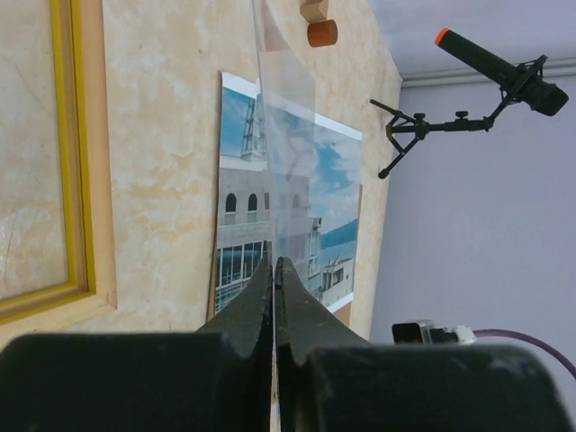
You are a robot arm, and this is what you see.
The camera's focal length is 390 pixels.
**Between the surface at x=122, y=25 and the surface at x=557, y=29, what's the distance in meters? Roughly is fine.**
Best guess: 0.80 metres.

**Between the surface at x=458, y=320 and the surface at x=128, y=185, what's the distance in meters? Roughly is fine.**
Best guess: 0.78 metres.

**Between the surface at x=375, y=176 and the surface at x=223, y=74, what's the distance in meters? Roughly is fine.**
Best guess: 0.51 metres.

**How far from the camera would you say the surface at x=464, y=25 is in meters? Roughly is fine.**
Close to 0.75 metres.

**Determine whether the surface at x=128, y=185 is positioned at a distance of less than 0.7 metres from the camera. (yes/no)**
Yes

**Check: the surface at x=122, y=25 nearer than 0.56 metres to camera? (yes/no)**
Yes

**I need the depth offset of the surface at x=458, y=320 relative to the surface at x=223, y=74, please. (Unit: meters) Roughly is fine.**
The gap is 0.49 metres.

